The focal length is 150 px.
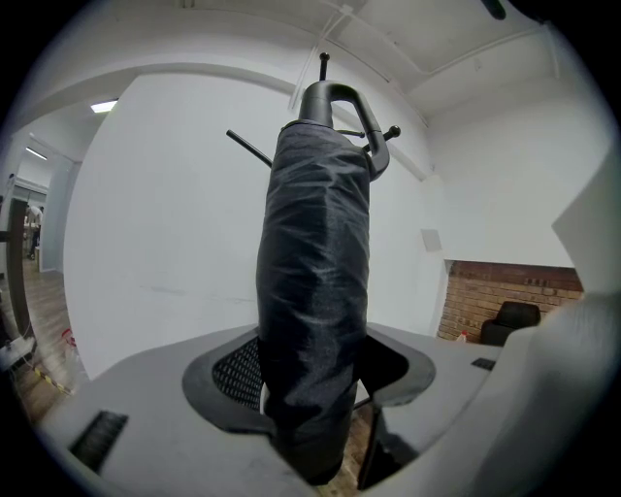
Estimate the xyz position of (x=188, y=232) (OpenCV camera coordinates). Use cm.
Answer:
(-47.6, -6.0, 47.4)

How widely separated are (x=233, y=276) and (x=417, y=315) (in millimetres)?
1510

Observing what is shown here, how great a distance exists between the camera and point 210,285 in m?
0.503

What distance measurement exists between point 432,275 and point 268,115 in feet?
5.623

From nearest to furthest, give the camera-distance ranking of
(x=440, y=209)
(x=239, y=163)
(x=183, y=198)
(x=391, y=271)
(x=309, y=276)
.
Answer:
(x=309, y=276), (x=183, y=198), (x=239, y=163), (x=391, y=271), (x=440, y=209)

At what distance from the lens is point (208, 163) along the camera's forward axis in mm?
498

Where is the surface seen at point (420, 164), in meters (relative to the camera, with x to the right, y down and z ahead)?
(1.065, -0.809, 1.111)

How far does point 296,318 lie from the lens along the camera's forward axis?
6.7 centimetres

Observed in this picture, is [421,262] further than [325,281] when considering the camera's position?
Yes

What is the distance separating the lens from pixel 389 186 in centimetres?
97.2

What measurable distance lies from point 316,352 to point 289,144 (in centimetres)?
12.5

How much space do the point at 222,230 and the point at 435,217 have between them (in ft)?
5.280

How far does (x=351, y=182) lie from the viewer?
0.262ft

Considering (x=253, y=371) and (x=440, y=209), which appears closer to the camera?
(x=253, y=371)

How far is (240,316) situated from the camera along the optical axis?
545mm

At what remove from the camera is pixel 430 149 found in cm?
126.3

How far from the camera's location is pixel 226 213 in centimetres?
53.8
